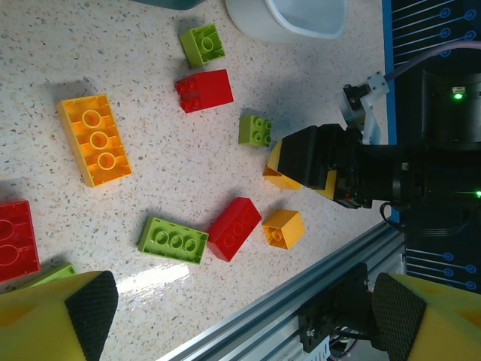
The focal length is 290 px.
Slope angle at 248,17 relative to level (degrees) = 75
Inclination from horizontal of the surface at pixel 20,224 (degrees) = 9
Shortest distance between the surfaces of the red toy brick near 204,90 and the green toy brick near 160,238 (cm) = 10.2
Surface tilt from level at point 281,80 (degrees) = 0
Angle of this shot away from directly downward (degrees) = 42
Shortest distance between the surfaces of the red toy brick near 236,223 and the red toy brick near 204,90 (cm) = 10.0
